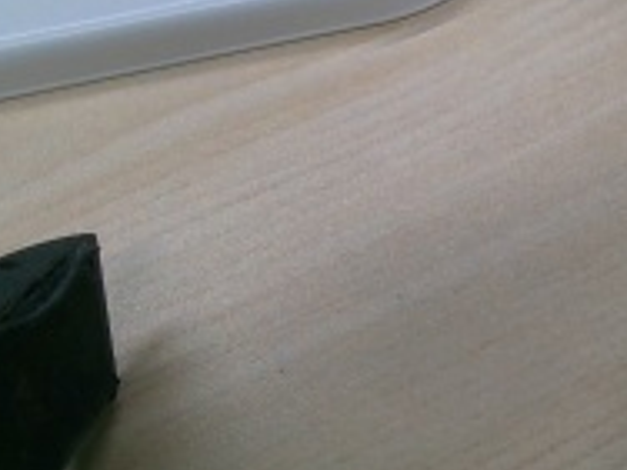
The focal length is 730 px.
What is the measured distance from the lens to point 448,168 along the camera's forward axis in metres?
0.113

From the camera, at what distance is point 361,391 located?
9.9cm

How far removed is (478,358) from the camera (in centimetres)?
9.9

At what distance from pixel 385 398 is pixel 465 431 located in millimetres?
12

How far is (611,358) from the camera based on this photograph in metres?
0.097

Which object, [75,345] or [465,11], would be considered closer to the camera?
[75,345]

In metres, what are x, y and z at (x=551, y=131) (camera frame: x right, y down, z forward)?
(0.039, -0.017, 0.114)

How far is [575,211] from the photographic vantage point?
107 mm

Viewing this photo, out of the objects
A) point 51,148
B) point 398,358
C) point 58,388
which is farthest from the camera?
point 51,148

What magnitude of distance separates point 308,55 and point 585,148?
4.9 centimetres

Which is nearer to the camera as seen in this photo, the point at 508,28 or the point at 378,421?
the point at 378,421

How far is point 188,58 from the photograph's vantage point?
12.5 centimetres

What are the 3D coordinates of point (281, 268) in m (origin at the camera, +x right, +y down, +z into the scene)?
(-0.004, 0.005, 0.108)

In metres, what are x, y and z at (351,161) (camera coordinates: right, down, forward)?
(0.006, -0.012, 0.115)

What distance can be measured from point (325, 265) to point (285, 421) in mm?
23

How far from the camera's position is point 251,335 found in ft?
0.341

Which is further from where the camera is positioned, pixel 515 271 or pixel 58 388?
pixel 515 271

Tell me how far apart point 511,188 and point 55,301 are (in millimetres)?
67

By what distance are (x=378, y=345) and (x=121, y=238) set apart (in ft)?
0.139

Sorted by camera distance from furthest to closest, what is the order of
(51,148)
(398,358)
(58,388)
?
(51,148) > (398,358) > (58,388)

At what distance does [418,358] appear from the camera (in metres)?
0.100

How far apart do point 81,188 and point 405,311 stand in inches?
2.14

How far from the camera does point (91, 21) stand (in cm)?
11.9
